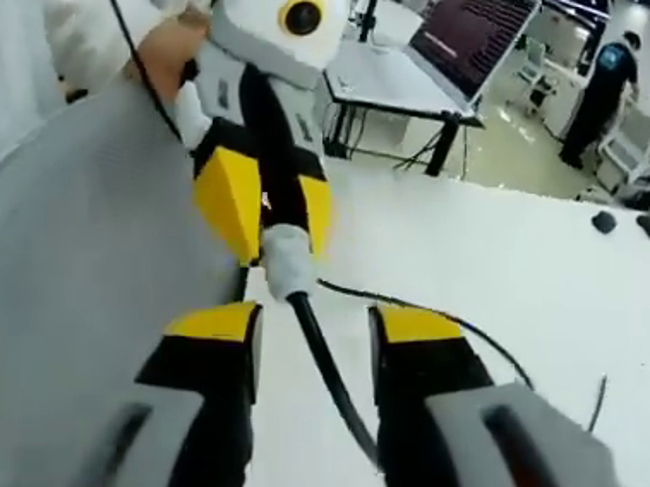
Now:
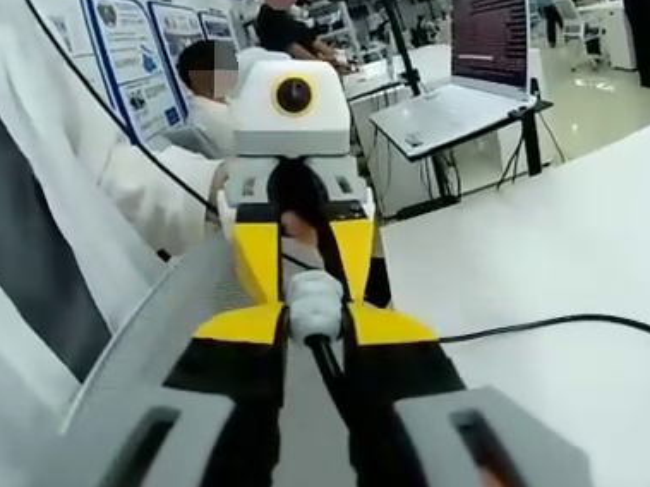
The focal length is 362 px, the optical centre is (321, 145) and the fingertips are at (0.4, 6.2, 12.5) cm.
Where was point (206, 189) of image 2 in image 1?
[140, 39]
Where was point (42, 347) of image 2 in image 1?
out of view
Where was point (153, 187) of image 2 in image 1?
[87, 11]
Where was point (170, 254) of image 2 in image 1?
[73, 89]
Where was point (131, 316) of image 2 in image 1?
[12, 149]
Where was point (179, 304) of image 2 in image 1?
[66, 152]
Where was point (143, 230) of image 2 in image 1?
[55, 50]
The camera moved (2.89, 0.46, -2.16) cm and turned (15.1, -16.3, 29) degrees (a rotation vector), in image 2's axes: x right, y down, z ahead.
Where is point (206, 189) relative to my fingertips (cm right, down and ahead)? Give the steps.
In image 1: (140, 39)
Lens distortion: too large to triangulate
Depth by eye ≈ 31.0 cm
Right of the camera ≈ -10.3 cm
Down from the camera ≈ 3.9 cm
From the fingertips = (right, down, depth) - fingertips = (-10.3, 3.9, 31.0) - (0.4, 6.2, 12.5) = (-10.7, -2.3, 18.5) cm
Between the fingers? no
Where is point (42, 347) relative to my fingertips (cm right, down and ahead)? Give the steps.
In image 1: out of view, so can't triangulate
Depth by eye ≈ 13.3 cm
Right of the camera ≈ -15.8 cm
Down from the camera ≈ 11.4 cm
From the fingertips = (right, down, depth) - fingertips = (-15.8, 11.4, 13.3) - (0.4, 6.2, 12.5) = (-16.2, 5.2, 0.8) cm
Between the fingers? no
